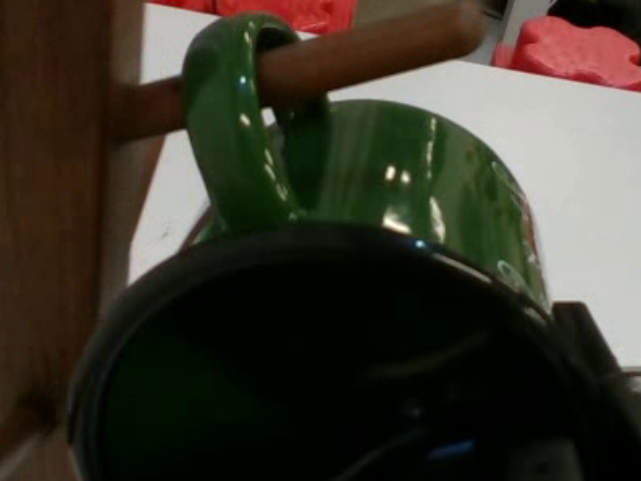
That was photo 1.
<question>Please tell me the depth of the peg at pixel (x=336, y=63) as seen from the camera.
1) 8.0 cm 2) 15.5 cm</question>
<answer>2)</answer>
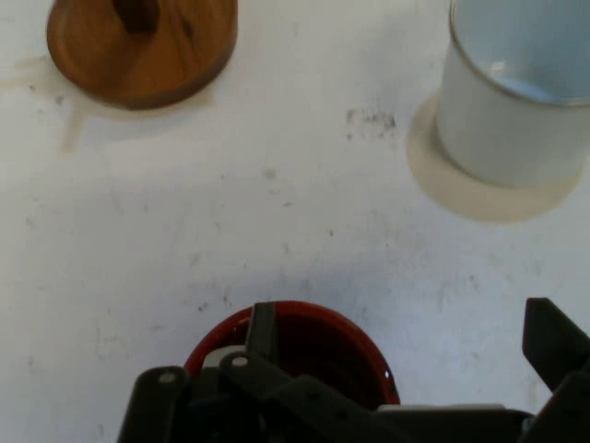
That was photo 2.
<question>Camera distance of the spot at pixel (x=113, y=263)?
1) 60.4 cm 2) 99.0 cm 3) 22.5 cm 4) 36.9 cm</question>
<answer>4)</answer>
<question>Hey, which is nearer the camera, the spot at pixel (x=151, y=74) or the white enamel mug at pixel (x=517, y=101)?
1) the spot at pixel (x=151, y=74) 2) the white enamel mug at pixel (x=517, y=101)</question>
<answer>2)</answer>
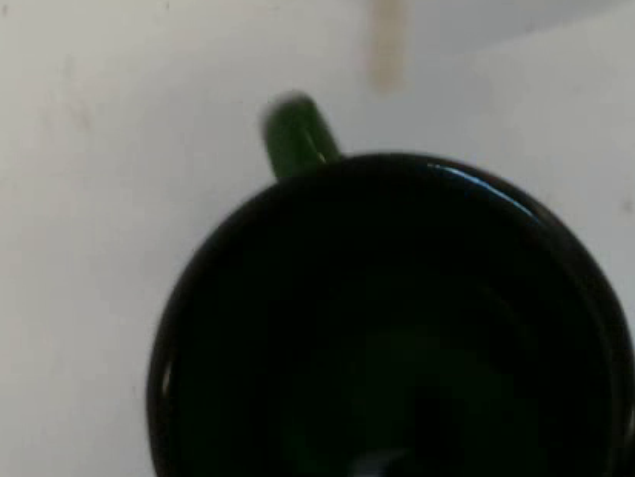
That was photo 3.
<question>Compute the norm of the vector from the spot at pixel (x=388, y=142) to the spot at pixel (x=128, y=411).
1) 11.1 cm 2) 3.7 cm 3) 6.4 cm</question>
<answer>1)</answer>
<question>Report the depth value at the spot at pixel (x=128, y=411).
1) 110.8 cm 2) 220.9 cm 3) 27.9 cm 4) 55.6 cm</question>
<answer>3)</answer>
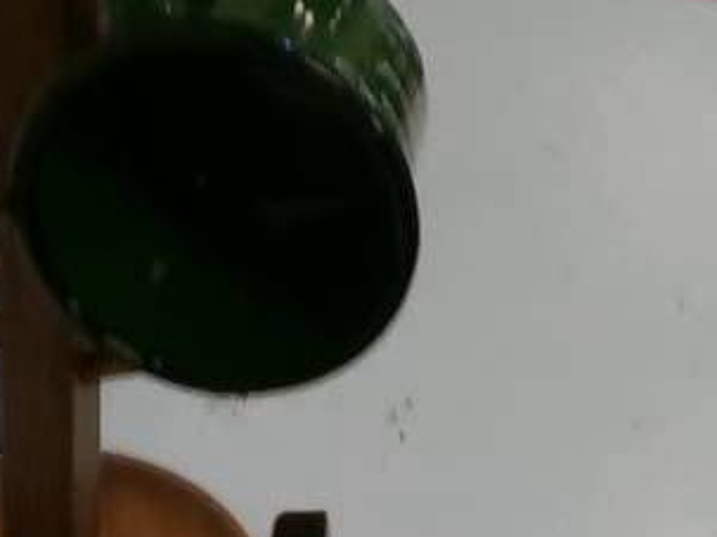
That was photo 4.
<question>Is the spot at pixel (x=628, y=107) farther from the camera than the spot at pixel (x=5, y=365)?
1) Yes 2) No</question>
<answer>1)</answer>
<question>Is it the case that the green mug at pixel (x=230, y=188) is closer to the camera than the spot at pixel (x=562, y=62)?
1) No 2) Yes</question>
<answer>2)</answer>
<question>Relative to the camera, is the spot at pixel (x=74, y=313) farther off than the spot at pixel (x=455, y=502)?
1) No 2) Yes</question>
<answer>1)</answer>
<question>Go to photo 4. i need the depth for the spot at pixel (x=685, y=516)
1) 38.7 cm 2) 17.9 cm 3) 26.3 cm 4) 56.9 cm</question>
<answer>4)</answer>
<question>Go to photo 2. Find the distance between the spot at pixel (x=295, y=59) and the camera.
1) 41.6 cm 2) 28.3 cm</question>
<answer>1)</answer>
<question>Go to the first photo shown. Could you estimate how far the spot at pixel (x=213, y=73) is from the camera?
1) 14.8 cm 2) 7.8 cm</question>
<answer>1)</answer>
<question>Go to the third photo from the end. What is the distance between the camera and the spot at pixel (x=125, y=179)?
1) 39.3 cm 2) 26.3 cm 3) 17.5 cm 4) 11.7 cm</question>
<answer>1)</answer>
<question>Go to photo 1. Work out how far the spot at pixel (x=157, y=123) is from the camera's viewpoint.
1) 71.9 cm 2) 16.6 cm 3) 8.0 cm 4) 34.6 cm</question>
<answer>2)</answer>
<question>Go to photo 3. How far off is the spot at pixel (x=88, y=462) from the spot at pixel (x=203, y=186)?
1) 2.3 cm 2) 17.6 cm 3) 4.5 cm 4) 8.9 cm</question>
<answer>4)</answer>
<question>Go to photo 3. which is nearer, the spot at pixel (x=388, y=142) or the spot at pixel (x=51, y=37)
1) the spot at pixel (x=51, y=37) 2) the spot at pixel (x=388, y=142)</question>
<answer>2)</answer>
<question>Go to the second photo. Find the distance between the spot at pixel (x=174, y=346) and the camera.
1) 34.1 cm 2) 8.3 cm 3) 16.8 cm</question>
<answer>1)</answer>
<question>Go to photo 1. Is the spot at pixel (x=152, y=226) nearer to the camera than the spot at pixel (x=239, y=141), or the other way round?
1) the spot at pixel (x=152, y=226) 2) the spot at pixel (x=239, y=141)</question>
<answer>2)</answer>
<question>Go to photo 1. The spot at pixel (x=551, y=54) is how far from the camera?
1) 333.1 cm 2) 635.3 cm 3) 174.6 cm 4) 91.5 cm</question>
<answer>4)</answer>
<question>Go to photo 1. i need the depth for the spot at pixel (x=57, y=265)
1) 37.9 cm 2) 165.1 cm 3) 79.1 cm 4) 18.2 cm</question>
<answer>4)</answer>
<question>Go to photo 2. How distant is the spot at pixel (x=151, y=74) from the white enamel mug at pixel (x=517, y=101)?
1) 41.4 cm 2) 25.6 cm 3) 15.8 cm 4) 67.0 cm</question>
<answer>2)</answer>
